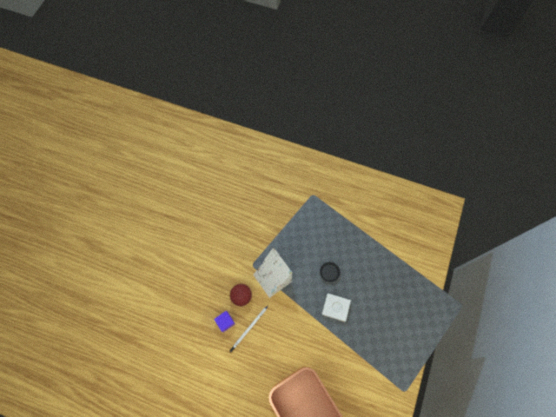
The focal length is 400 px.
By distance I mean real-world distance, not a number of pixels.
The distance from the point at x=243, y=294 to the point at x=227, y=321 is 8 centimetres.
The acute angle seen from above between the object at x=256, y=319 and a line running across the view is 50°.
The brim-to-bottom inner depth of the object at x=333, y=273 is 1 centimetre.
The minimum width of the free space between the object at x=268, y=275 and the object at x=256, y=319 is 2 centimetres.
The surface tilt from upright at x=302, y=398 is 90°.
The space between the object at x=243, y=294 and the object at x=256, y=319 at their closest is 4 centimetres.
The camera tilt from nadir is 20°.
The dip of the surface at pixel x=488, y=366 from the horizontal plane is 90°.
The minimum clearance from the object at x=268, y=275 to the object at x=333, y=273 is 8 centimetres.
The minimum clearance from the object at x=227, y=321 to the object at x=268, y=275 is 11 centimetres.
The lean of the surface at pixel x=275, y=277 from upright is 29°.
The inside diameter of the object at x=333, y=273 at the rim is 5 centimetres.
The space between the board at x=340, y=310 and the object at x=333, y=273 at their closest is 3 centimetres.
